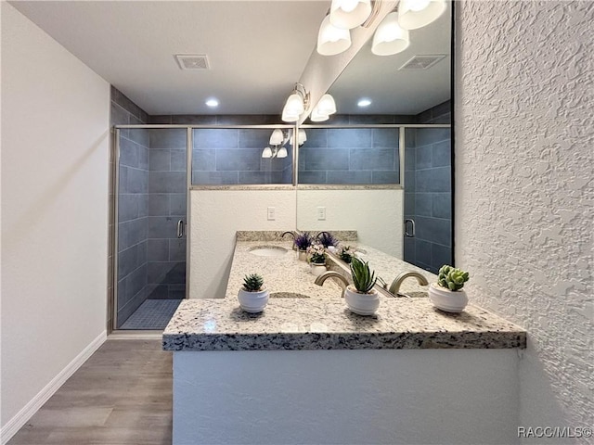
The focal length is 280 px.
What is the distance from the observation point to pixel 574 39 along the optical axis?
0.48 meters

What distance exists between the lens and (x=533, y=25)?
56 centimetres

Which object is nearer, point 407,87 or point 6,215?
point 407,87

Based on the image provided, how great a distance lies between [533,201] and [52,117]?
243 cm

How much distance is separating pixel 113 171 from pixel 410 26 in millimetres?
2624

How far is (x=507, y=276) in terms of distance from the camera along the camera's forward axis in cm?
63

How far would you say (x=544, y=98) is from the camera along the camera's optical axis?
536 mm

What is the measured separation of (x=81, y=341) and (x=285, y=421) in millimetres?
2258

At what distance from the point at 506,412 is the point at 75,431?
6.38 ft

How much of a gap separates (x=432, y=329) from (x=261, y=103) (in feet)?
9.43

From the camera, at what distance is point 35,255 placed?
65.7 inches

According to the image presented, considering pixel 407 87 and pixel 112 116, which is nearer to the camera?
pixel 407 87

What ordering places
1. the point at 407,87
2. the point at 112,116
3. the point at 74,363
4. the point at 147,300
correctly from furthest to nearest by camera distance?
the point at 147,300
the point at 112,116
the point at 74,363
the point at 407,87

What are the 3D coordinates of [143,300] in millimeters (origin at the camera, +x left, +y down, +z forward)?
(1798, 918, 3309)

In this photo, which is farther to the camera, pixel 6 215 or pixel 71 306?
pixel 71 306

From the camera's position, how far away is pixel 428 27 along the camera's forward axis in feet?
2.89

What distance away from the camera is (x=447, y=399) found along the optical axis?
2.03ft

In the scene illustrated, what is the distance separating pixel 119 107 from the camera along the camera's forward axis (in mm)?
2664

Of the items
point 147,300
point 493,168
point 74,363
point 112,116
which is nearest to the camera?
point 493,168

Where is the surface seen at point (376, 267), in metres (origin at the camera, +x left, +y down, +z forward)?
(-0.35, 0.20, 1.23)

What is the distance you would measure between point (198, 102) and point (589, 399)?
328 centimetres

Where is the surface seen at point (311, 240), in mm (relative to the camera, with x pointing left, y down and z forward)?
(-103, 129, 2021)

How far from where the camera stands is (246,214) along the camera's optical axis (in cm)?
266
